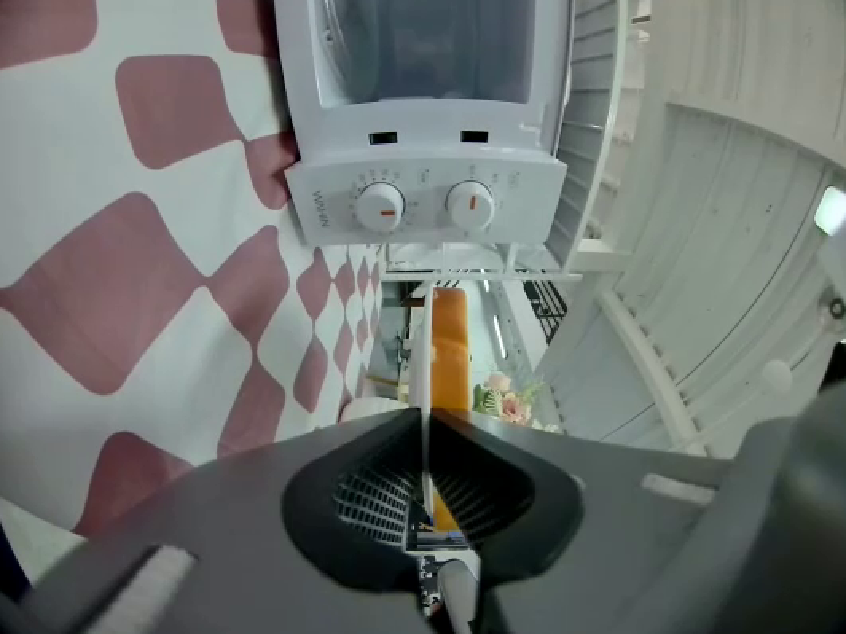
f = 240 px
The physical width of the dial at pixel column 381, row 204 comes out to 3.8 cm.
The depth of the dial at pixel column 381, row 204 is 17.9 cm.
